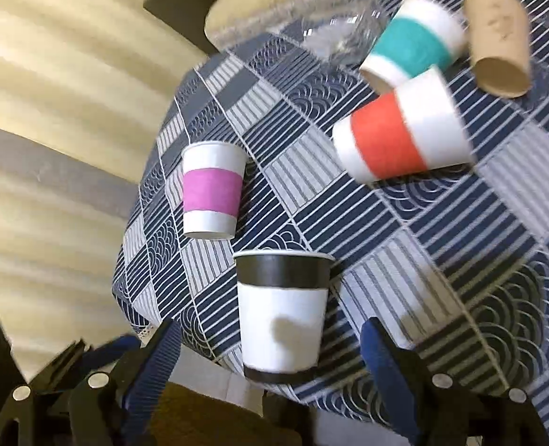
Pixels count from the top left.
Looking at this photo, what's the depth of the patterned tablecloth at (x=509, y=238)? Answer: 14.9cm
I need to know if the point at (x=411, y=205) is closer than 10cm to the camera. (yes/no) Answer: no
How far off is the point at (x=411, y=205) from the patterned tablecloth at (x=509, y=238)? Answer: 8.0cm
In three-dimensional space, how far apart are the point at (x=356, y=185) and the point at (x=241, y=263)? Answer: 11.8cm
Say the depth of the point at (x=57, y=275). Answer: 73.8cm
How far away from the viewer does the point at (x=241, y=263) sit? Answer: 19.4cm
The point at (x=476, y=187) closer than the point at (x=356, y=185)? (yes/no) Answer: yes
